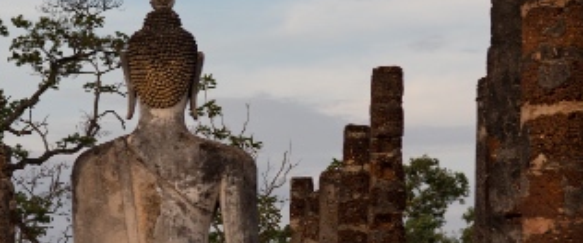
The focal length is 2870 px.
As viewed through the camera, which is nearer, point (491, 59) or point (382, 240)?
point (491, 59)

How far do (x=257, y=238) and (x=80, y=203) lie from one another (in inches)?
54.2

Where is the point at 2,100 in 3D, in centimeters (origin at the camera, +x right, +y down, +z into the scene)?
(-387, -28, 3850)

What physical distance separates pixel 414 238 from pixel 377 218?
113 ft

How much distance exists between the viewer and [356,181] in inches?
1259

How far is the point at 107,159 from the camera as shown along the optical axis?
21743mm

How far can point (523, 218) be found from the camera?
52.0 ft

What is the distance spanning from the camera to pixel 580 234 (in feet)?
50.1

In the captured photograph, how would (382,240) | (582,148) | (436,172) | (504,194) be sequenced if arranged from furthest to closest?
(436,172) > (382,240) > (504,194) > (582,148)

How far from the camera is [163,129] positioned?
21689mm

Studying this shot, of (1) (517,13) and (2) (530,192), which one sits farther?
(1) (517,13)

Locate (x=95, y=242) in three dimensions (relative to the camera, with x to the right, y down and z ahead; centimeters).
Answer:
(-149, 91, 2171)

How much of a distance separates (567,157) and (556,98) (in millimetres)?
339

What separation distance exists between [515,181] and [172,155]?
3.34m

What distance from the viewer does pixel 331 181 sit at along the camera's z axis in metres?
33.8

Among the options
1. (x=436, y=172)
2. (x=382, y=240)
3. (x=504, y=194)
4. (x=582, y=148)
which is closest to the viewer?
(x=582, y=148)

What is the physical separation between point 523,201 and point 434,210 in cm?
4845

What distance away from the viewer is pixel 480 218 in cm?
2167

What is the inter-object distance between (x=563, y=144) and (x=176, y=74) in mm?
6681

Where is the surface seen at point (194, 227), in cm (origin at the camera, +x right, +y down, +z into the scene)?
(-73, 80, 2160)

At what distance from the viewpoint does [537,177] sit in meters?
15.5

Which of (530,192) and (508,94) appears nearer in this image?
(530,192)

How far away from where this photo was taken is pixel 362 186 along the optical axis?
31.9m
